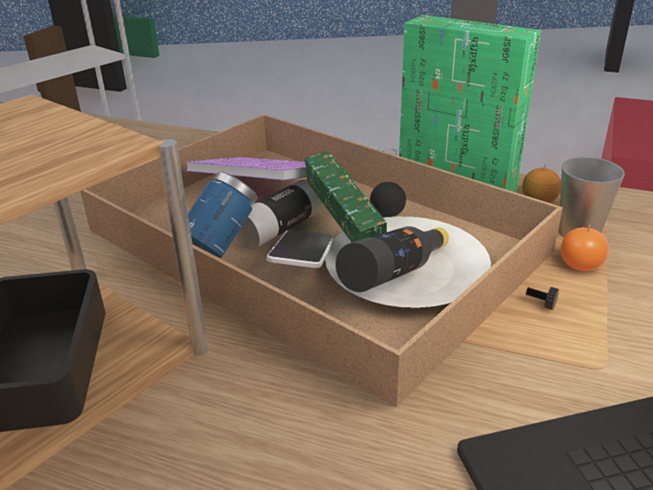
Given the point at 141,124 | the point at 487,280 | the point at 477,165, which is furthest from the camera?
the point at 141,124

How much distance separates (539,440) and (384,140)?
2271 millimetres

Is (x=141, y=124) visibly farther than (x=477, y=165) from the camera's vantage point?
Yes

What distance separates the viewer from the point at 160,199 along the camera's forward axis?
1121 mm

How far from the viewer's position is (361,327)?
0.820 meters

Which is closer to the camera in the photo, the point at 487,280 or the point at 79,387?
the point at 79,387

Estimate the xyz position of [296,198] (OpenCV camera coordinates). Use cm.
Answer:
(-4.6, -7.2, 100.2)

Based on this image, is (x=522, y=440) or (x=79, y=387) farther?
(x=79, y=387)

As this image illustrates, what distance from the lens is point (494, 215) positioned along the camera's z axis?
998 millimetres

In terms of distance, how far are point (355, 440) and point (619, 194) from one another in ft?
2.305

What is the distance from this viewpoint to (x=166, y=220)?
1.059 m

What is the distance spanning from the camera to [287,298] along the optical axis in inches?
29.81

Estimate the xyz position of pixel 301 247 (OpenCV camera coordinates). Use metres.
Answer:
(-0.034, 0.004, 0.876)

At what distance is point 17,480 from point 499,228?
72.3cm

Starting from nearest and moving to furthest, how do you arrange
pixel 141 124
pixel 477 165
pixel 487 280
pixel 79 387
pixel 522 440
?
pixel 522 440, pixel 79 387, pixel 487 280, pixel 477 165, pixel 141 124

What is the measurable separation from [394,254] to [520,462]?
27.7 cm

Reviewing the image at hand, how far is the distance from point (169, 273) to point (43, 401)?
0.296 meters

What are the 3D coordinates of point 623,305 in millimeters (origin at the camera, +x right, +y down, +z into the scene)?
(389, 79, 853)

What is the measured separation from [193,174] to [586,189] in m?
0.655

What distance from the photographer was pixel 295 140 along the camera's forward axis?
122.3 cm

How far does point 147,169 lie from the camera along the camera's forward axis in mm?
1082

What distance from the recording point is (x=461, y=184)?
1.013m

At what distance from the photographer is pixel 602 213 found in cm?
94.7
